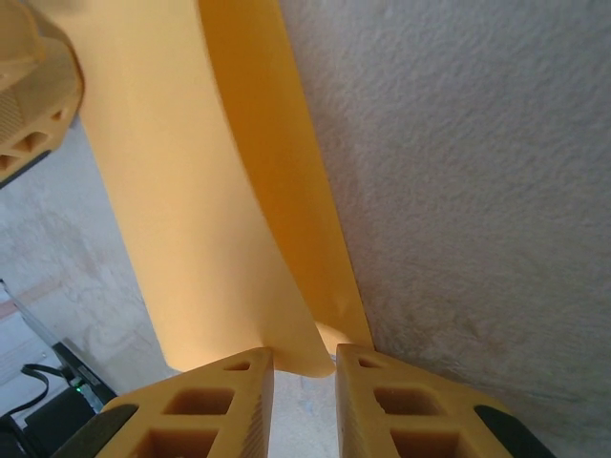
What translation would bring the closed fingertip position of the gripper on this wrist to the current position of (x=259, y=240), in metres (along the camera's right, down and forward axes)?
(-0.012, -0.030, 0.002)

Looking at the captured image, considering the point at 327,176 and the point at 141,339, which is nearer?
the point at 327,176

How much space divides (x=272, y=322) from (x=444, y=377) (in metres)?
0.049

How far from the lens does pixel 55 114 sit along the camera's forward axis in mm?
120

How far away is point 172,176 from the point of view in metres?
0.108

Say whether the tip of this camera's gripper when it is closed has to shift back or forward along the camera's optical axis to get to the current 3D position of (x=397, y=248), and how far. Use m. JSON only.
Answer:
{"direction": "back", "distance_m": 0.022}

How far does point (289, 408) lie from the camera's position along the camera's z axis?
0.447 feet

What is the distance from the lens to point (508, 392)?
0.235ft

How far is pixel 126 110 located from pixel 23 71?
0.025 meters

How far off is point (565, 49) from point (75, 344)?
470 mm

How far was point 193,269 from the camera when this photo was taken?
0.127 m

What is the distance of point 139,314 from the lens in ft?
0.648

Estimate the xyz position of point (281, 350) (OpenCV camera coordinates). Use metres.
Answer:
(-0.007, 0.037, 0.112)

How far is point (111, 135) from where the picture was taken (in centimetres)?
12.1

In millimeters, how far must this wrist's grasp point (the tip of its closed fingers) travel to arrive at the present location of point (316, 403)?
36

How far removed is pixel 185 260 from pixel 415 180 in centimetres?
8.9

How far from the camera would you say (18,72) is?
0.093 m

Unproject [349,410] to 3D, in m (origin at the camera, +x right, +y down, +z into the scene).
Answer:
(0.009, 0.034, 0.070)

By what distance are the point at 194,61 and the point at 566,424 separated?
0.332ft

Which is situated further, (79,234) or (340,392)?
(79,234)

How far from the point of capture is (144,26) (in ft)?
0.283

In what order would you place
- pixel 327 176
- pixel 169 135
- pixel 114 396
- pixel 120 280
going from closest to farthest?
pixel 327 176
pixel 169 135
pixel 120 280
pixel 114 396

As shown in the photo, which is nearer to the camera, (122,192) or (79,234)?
(122,192)

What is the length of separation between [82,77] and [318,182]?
0.297 ft

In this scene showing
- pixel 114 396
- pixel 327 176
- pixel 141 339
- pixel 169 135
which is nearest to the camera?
pixel 327 176

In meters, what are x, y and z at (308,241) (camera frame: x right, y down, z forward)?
(0.001, 0.003, 0.085)

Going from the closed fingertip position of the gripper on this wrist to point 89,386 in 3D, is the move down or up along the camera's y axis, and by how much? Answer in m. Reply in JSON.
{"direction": "down", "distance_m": 0.138}
